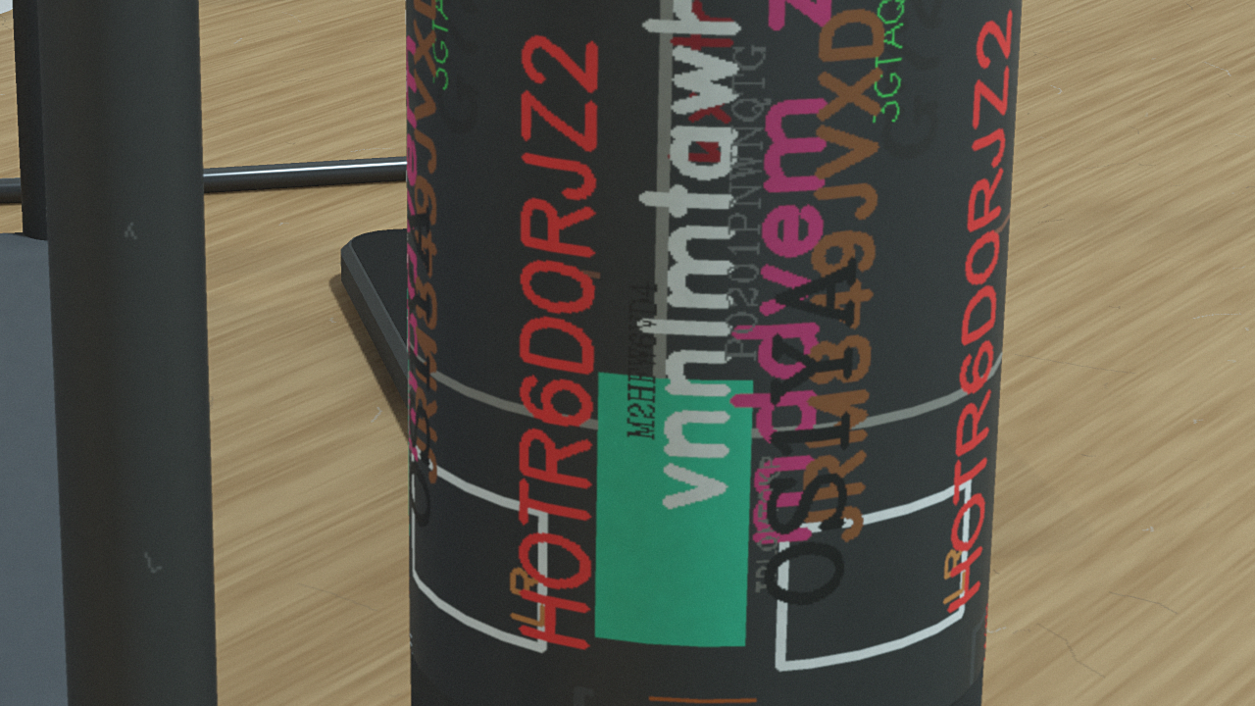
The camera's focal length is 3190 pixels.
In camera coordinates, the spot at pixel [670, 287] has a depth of 29.1 cm.
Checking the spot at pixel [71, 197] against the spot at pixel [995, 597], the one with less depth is the spot at pixel [71, 197].
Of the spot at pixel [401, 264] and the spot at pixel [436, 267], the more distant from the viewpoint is the spot at pixel [401, 264].
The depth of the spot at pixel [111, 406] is 26.4 cm.
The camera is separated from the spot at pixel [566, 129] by 28.9 cm.
